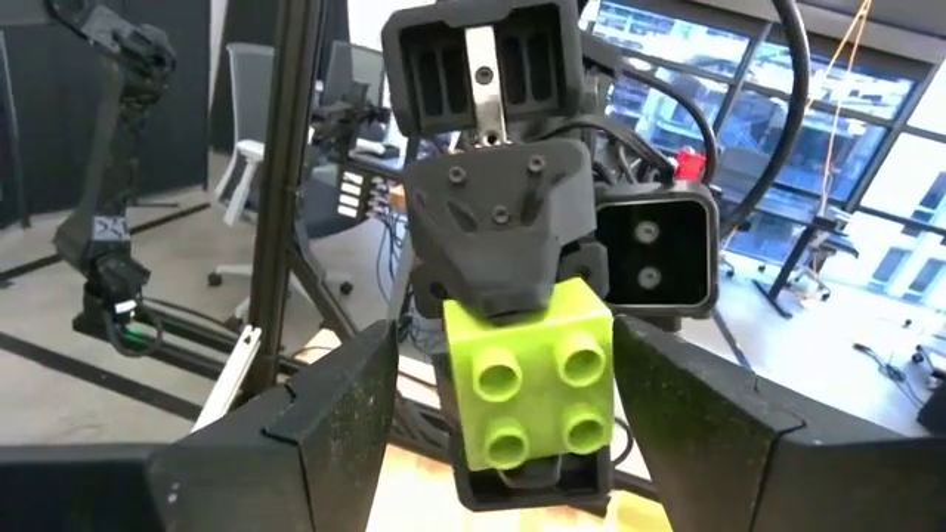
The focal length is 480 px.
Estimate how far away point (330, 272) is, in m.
2.63
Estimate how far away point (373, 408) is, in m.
0.08
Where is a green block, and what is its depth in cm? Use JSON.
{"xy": [534, 367], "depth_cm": 8.8}
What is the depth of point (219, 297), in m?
2.25
